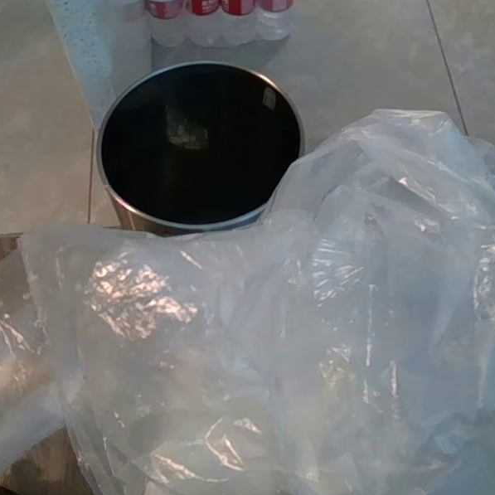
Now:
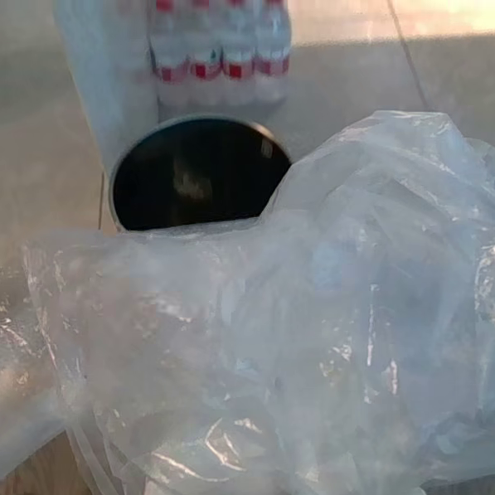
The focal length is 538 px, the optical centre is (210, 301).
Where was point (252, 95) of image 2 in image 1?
[253, 33]
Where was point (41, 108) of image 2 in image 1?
[26, 48]
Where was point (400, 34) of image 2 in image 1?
out of view
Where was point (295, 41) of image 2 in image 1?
out of view
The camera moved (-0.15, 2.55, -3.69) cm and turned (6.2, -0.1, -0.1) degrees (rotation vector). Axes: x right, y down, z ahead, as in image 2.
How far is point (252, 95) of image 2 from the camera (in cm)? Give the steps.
Same point in image 1: (253, 33)
Lens distortion: small
Corrected for the turn = (253, 33) rotated by (-6.2, 0.1, 0.1) degrees = (252, 102)
Shift in y = 102 - 95 = 7 px, too small to triangulate
Depth by eye ≈ 105.6 cm
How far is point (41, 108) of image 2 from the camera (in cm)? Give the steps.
Same point in image 1: (26, 48)
Lens distortion: small
Corrected for the turn = (26, 48) rotated by (-6.2, 0.1, 0.1) degrees = (35, 116)
Shift in y = 116 - 108 = 8 px, too small to triangulate
Depth by eye ≈ 107.7 cm
